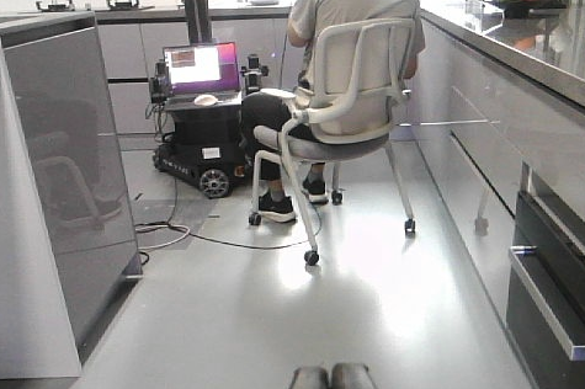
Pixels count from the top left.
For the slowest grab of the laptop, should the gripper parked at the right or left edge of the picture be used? right
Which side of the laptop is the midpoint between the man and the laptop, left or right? right
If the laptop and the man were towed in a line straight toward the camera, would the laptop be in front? no
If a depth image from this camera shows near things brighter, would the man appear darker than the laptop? no
